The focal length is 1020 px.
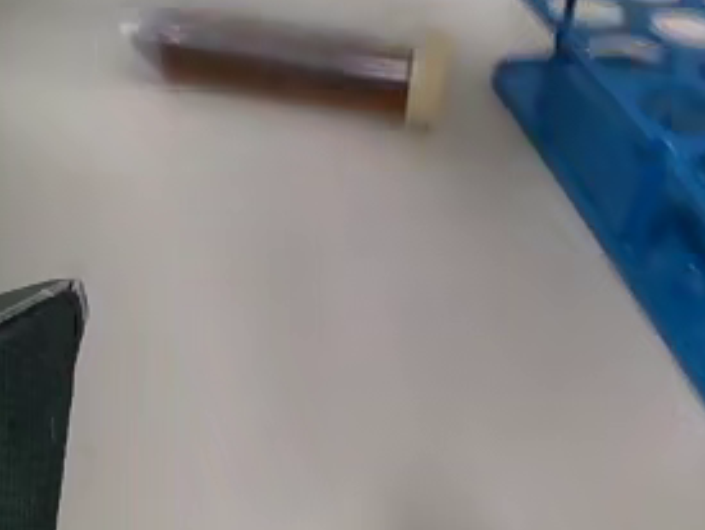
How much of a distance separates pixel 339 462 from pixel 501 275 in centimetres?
8.7

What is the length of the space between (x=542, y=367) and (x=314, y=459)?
0.069m

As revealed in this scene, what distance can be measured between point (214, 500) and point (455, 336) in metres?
0.083

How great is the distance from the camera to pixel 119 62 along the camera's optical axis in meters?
0.355

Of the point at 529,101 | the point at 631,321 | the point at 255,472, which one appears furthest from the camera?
the point at 529,101

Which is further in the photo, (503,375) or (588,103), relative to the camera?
(588,103)

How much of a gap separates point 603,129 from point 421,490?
140 mm

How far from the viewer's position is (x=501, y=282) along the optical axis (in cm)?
29.0

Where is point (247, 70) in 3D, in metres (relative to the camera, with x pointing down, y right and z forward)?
(-0.065, -0.035, 0.342)

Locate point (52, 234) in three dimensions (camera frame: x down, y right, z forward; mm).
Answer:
(-8, -83, 280)

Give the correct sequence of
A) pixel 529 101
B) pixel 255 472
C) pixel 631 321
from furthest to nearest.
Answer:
pixel 529 101
pixel 631 321
pixel 255 472

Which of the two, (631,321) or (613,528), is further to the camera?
(631,321)

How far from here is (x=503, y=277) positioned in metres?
0.293

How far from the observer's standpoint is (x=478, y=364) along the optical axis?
26.3 cm

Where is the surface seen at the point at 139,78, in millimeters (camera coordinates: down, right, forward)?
(-64, -73, 350)

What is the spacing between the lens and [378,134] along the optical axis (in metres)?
0.343

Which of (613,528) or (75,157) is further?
(75,157)

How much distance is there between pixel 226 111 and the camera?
0.341 meters

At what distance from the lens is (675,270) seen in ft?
0.952

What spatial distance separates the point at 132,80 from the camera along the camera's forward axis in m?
0.348

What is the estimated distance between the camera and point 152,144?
0.321 m

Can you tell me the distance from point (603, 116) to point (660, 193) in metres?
0.036

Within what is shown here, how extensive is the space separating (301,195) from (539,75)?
0.373 ft
